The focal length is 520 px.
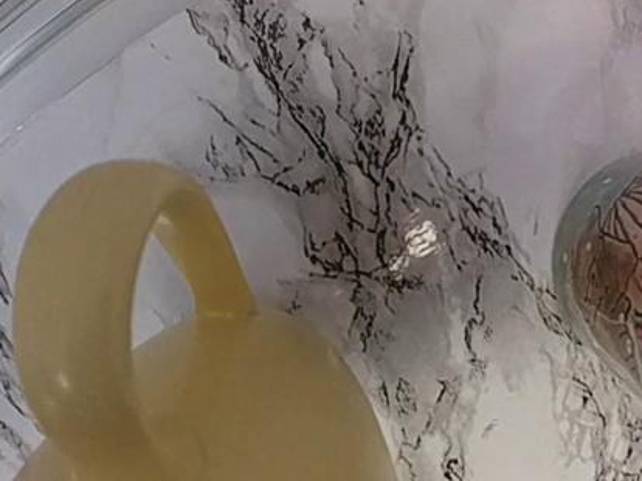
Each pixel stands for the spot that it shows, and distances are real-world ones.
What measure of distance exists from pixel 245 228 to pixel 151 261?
0.032m

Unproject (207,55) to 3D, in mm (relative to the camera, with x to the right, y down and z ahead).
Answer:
(-35, -55, 148)

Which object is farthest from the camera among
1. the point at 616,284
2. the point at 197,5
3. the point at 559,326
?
the point at 559,326

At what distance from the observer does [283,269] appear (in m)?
0.160

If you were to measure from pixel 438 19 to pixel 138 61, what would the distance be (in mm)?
91

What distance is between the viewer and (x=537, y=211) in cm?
15.9

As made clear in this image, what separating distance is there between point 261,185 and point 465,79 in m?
0.070

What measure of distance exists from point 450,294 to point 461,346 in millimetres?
19

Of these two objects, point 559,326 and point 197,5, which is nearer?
point 197,5

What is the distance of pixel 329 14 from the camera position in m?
0.147

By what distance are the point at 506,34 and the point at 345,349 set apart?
4.43 inches

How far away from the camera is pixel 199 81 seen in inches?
5.88

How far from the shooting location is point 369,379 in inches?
6.56

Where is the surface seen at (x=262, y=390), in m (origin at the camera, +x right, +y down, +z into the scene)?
(-0.010, 0.024, 0.084)

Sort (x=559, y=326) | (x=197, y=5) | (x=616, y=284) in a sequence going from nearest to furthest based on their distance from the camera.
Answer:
(x=616, y=284), (x=197, y=5), (x=559, y=326)

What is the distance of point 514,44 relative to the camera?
0.489 feet

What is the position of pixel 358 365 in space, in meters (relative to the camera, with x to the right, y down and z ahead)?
(0.012, 0.040, 0.166)

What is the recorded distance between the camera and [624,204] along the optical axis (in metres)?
0.125

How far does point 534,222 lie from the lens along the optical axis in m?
0.159

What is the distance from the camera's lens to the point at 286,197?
0.156m

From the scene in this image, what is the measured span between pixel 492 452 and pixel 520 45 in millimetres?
142

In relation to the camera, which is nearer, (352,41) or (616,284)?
(616,284)
